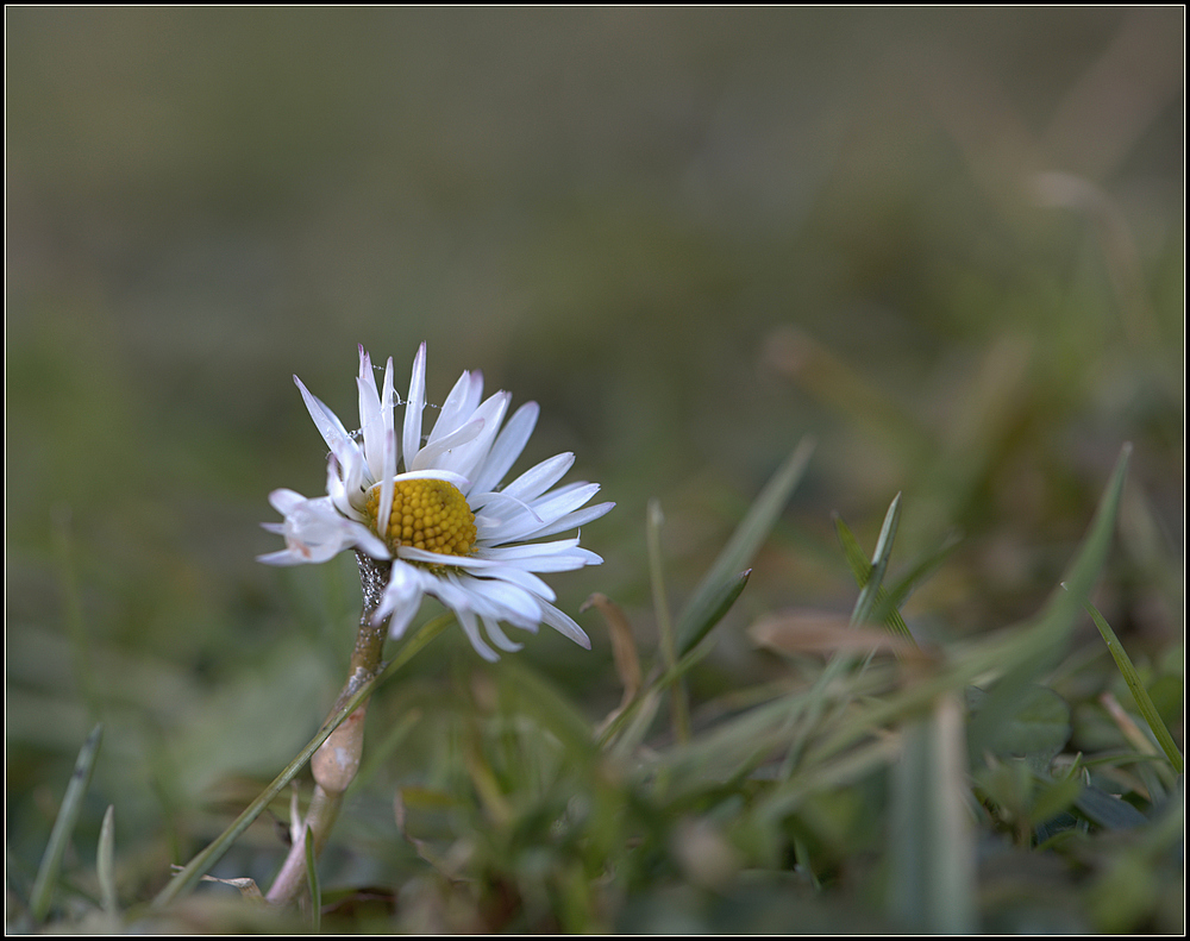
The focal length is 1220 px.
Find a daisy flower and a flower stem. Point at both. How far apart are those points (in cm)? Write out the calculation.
Daisy flower: pixel (443, 508), depth ≈ 7.8 cm
Flower stem: pixel (340, 740), depth ≈ 7.6 cm
Offset across the image ≈ 1.6 cm
Depth offset = 7.8 − 7.6 = 0.2 cm
Total distance = √(offset across the image² + depth offset²) = √(1.6² + 0.2²) = 1.6 cm
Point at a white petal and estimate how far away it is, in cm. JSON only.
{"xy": [414, 408], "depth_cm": 8.1}
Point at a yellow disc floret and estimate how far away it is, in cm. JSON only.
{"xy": [425, 518], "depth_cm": 7.6}
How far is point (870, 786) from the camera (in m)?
0.07
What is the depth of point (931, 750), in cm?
6.2
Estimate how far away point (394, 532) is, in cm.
7.6
